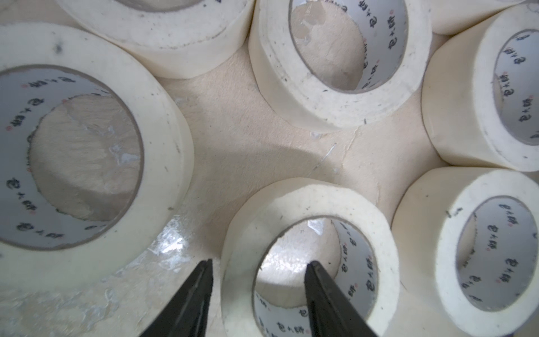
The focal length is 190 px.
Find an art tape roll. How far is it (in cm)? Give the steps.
Location: (59, 250)
Endpoints: (96, 36), (96, 279)
Size in pixels = 279 - 36 = 243 px
True size: about 10.8 cm
Distance = focal length * true size / size in pixels = 190 * 10.8 / 243 = 8.4 cm
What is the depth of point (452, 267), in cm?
12.5
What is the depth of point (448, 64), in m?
0.15
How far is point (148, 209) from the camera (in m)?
0.09
